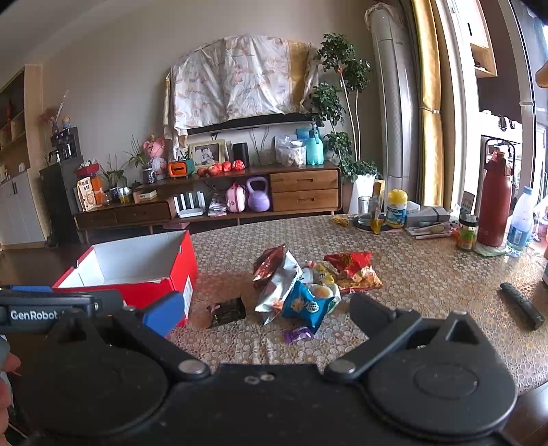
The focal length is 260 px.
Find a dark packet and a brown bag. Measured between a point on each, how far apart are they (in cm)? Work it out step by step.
Dark packet: pixel (228, 310), depth ≈ 41.8 cm
Brown bag: pixel (269, 264), depth ≈ 46.5 cm
Difference in the image plane ≈ 10.3 cm
Depth difference = 46.5 − 41.8 = 4.7 cm
Distance = √(difference in the image plane² + depth difference²) = √(10.3² + 4.7²) = 11.3 cm
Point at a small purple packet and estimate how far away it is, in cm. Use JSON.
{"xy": [300, 333], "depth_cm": 37.9}
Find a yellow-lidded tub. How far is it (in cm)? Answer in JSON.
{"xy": [396, 209], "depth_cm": 68.6}
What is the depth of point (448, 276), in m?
0.461
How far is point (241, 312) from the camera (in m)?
0.421
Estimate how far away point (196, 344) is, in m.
0.387
